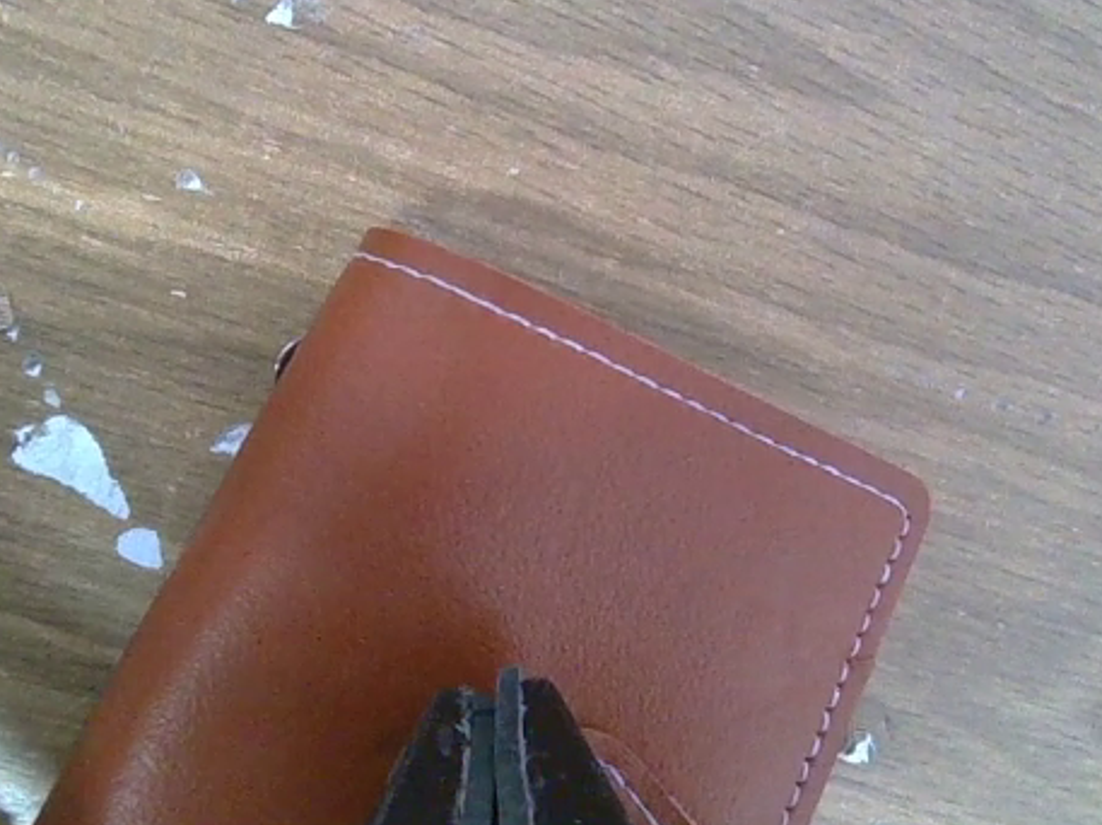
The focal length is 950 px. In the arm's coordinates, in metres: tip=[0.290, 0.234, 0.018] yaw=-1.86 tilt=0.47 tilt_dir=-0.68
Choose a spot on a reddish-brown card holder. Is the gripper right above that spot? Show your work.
Reddish-brown card holder: at (481, 483)
Spot straight below the gripper: (468, 692)
Error right in the image ≈ -0.001 m
Error up in the image ≈ 0.027 m
Image right, in the arm's axes = (cos(yaw), sin(yaw)) = (cos(-1.86), sin(-1.86)) = (-0.285, -0.958)
Image up, in the arm's axes = (-sin(yaw), cos(yaw)) = (0.958, -0.285)
Move = error right × image right + error up × image up = -0.001 × (-0.285, -0.958) + 0.027 × (0.958, -0.285) = (0.026, -0.007) m
New position = tip + move = (0.290, 0.234) + (0.026, -0.007) = (0.316, 0.227) m
Length of the move = √(0.026² + (-0.007)²) = 0.027 m
Lined up (within 0.02 m)? 0.027 ≥ 0.02, so no
